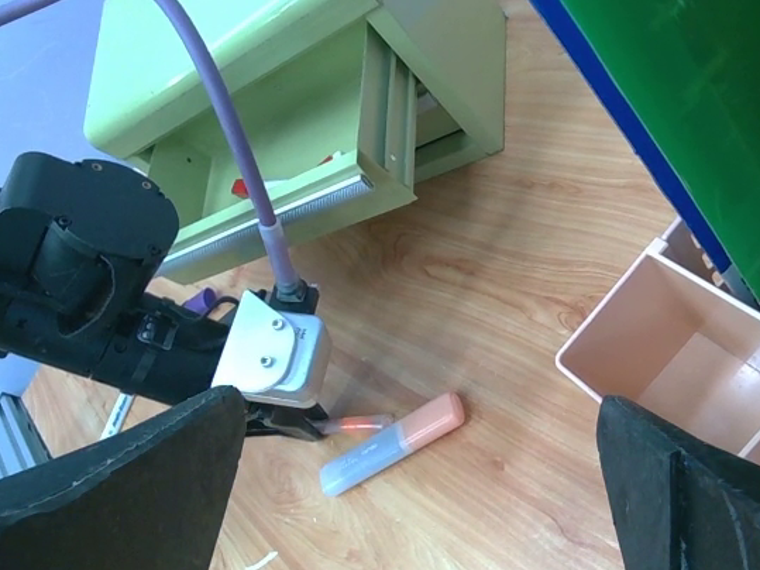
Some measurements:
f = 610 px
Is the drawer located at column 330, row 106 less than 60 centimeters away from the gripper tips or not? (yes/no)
Yes
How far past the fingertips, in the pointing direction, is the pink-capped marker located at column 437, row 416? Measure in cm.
11.7 centimeters
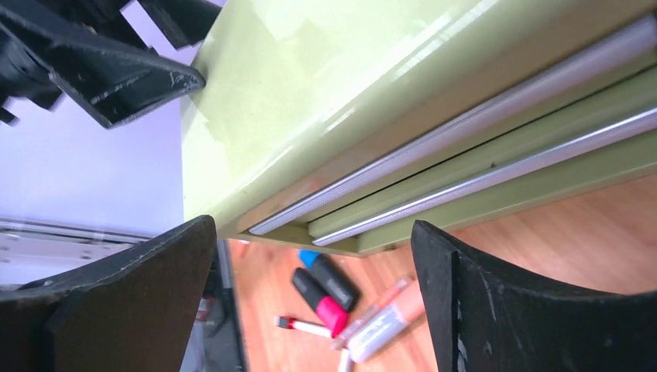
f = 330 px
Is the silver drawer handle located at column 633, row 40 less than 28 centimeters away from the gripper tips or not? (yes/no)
Yes
